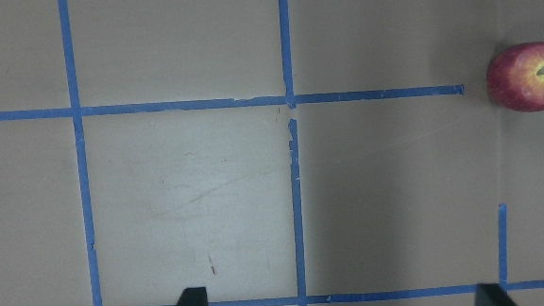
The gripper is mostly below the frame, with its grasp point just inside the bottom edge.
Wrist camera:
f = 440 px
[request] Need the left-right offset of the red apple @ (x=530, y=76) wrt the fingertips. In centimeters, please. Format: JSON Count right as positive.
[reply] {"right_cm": 20.7}
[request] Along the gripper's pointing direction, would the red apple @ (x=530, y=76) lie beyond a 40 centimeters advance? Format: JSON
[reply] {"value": false}
